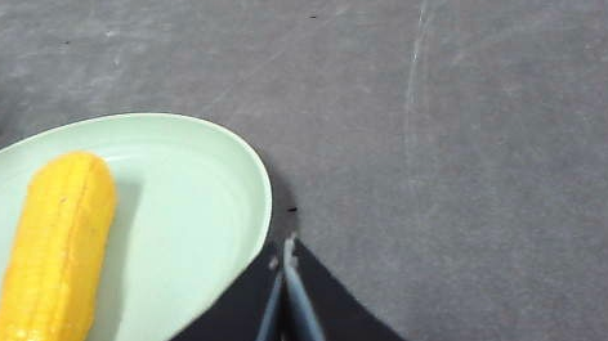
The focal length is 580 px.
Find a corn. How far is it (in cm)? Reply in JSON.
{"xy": [44, 321], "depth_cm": 22.8}
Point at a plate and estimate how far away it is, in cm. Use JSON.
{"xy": [190, 227], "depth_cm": 30.6}
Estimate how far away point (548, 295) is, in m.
0.248
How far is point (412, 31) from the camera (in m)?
0.460
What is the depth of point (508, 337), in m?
0.235
